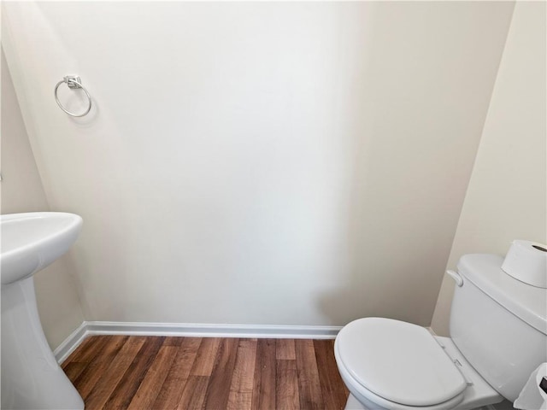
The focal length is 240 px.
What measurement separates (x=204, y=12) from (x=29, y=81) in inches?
33.3

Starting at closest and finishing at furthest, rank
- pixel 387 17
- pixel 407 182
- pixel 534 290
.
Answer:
1. pixel 534 290
2. pixel 387 17
3. pixel 407 182

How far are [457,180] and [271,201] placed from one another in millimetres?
920

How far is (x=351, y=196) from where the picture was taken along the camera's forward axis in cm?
122

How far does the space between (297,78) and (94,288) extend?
1.58 metres

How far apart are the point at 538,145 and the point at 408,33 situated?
2.15 feet

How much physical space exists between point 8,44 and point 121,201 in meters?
0.79

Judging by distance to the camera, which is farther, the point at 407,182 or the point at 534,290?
the point at 407,182

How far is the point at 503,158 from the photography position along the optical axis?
3.34 feet

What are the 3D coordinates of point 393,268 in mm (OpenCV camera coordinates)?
(663, 351, 1348)

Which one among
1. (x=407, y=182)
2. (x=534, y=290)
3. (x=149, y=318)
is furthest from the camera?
(x=149, y=318)

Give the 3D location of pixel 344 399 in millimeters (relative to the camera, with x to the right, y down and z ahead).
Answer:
(340, 927, 1164)

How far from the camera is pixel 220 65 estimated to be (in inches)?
41.8

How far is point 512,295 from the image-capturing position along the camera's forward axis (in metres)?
0.75

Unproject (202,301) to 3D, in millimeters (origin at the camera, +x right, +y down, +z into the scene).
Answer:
(-418, 569, 1432)

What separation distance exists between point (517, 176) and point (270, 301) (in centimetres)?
127

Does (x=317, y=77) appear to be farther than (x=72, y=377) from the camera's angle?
No

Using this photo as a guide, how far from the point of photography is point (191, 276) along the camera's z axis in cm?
138

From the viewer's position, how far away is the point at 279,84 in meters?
1.08

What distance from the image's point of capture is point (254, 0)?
1.00 metres

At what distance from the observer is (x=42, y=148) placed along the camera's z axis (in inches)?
46.3

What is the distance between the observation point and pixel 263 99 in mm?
1100

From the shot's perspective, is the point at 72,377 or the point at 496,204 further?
the point at 72,377
